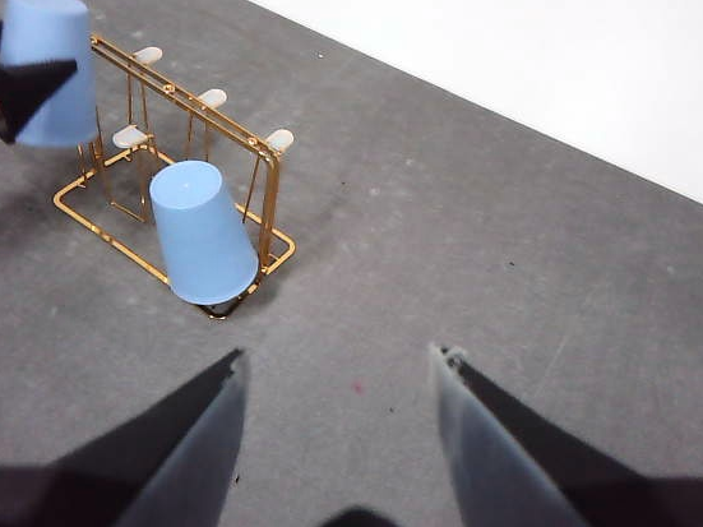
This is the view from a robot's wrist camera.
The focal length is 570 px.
The estimated depth of pixel (x=451, y=105) from the camera is 84.0cm.
The z-distance from the camera to pixel (x=576, y=522) is 7.3cm.
Of the two, pixel (x=452, y=308) and pixel (x=169, y=60), the farther is pixel (x=169, y=60).
Pixel (x=310, y=292) and pixel (x=449, y=178) differ in depth, and the closer of them is pixel (x=310, y=292).
The distance between the lens and pixel (x=443, y=171) is 74.5cm.
